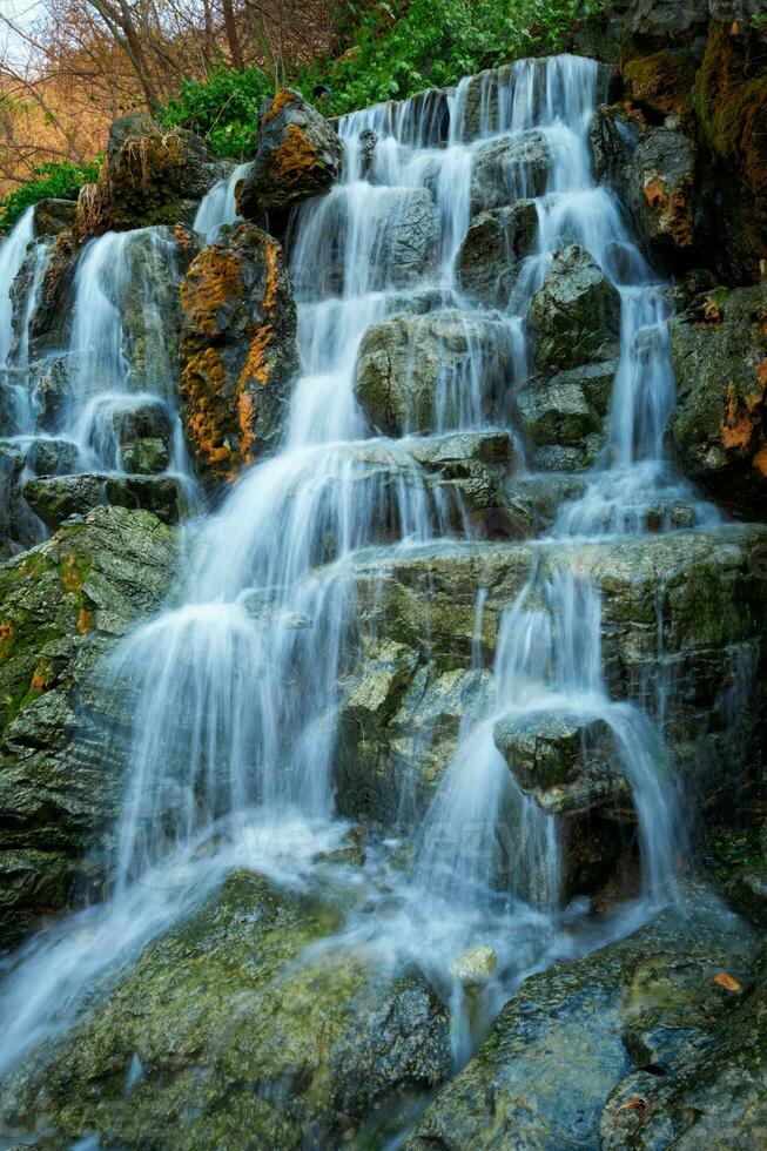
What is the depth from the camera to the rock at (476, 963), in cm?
354.9
